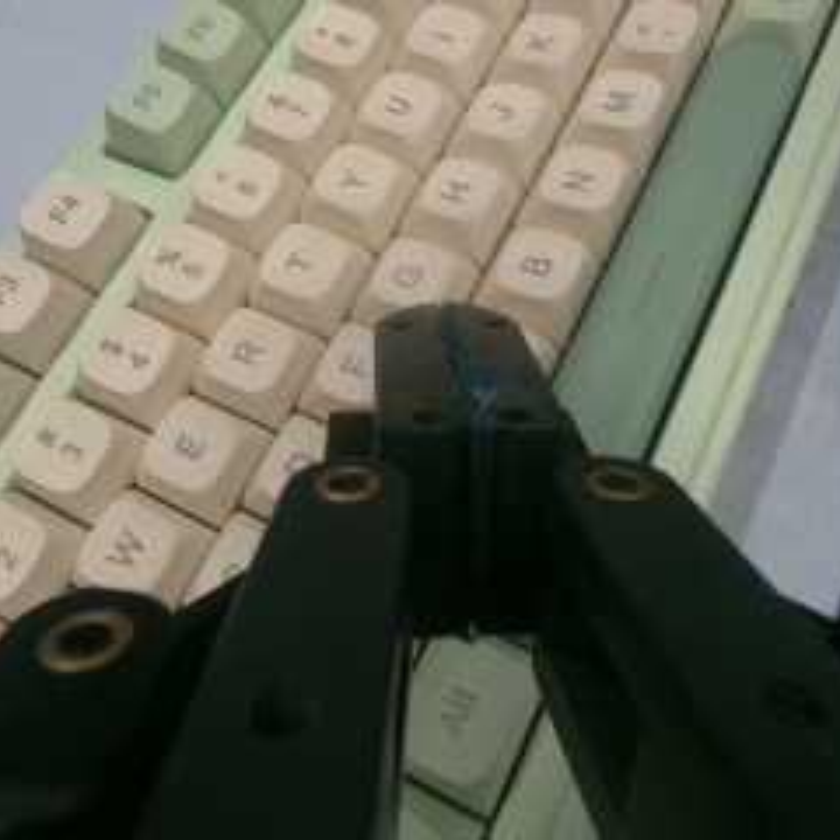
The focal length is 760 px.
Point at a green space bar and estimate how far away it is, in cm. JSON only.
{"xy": [673, 250], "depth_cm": 12.5}
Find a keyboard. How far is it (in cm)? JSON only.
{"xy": [554, 162], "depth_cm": 13.5}
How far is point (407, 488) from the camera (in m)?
0.077
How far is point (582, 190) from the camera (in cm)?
13.1
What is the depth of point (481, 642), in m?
0.106
